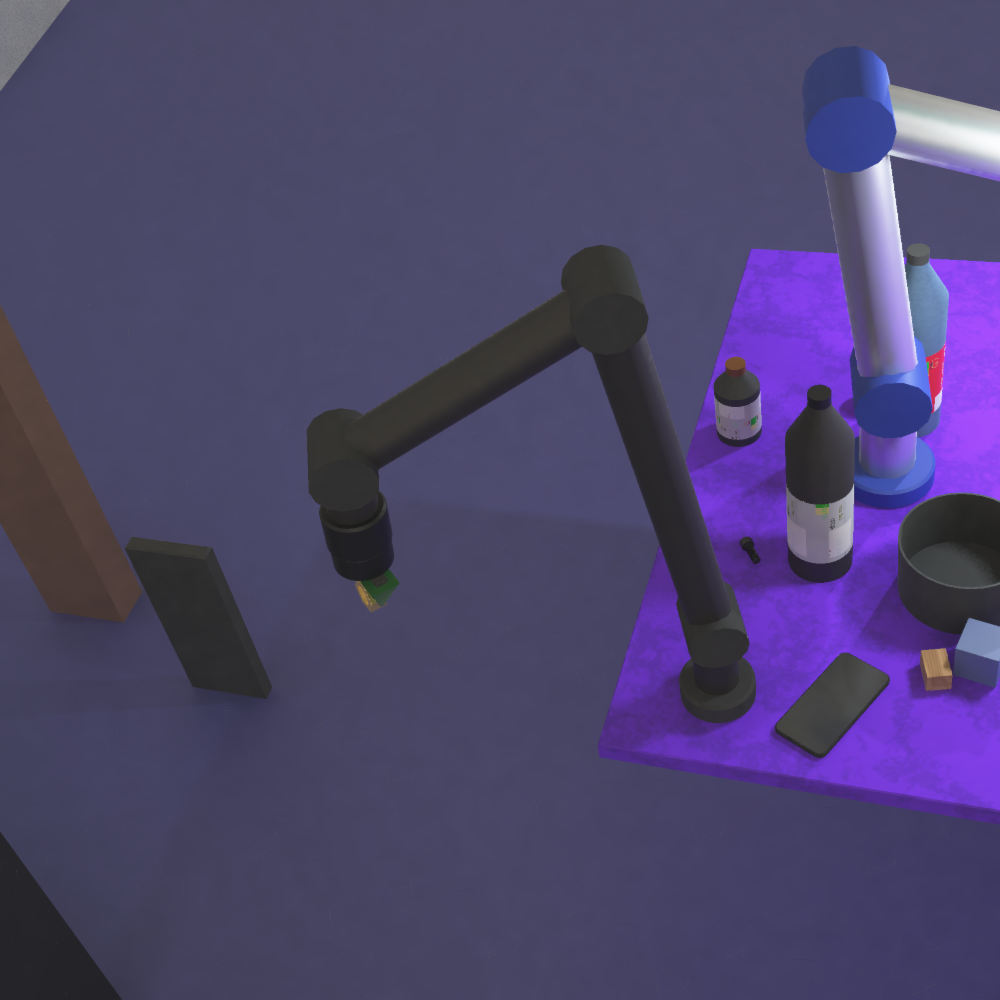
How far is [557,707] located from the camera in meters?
3.106

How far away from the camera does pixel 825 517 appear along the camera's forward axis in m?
1.958

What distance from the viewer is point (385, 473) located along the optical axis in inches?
144.97

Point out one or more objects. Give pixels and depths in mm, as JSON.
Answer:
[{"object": "block", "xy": [978, 653], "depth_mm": 1863}, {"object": "phone", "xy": [832, 704], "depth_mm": 1899}]

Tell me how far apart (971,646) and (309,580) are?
1.901 meters

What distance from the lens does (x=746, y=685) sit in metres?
1.908

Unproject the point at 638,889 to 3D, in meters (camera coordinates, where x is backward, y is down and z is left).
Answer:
(-2.785, 0.725, -0.258)

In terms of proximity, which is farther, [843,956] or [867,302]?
[843,956]

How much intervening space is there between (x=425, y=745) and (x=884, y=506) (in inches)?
50.99

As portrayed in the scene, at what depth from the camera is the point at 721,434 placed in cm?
226.1

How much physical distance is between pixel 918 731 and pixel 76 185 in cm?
378.8

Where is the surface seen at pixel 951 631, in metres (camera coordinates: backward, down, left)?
(-1.954, 0.172, -0.590)

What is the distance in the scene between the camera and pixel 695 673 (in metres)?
1.903

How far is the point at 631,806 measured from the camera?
2.912 meters

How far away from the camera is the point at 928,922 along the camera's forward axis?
104.41 inches

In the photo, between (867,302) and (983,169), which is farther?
(867,302)

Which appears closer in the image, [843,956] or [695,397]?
[843,956]

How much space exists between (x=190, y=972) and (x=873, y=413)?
1679 mm
